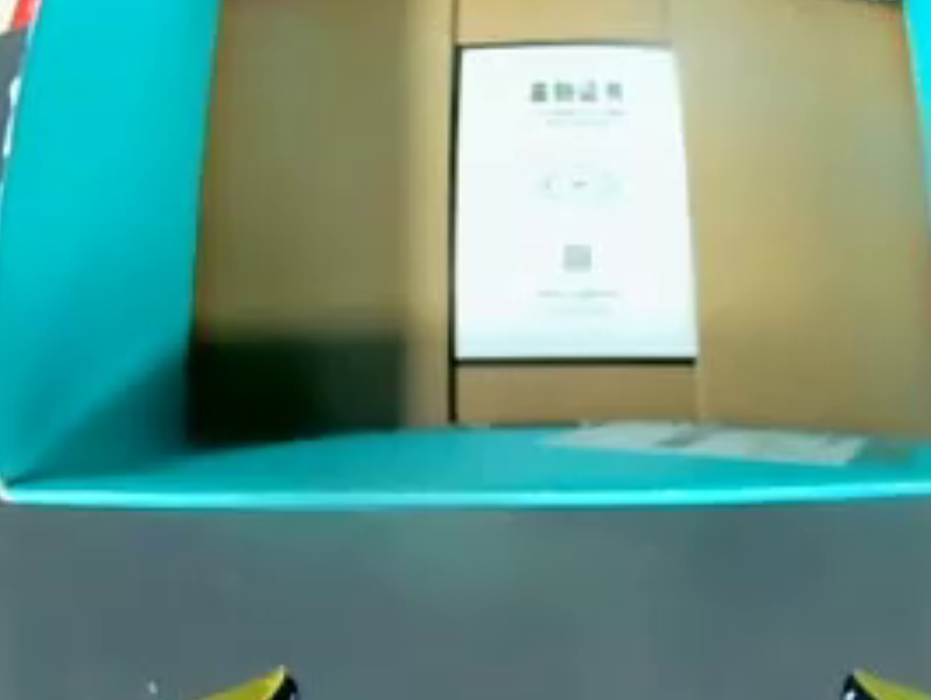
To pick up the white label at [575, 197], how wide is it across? roughly 11.3 cm
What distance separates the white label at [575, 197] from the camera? roughly 34.9 cm
